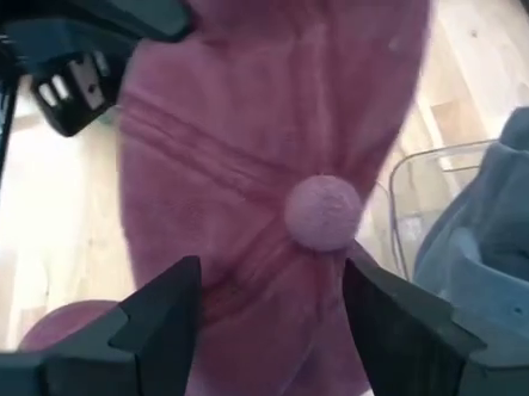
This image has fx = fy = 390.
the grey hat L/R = right
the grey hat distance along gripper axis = 4.3 in
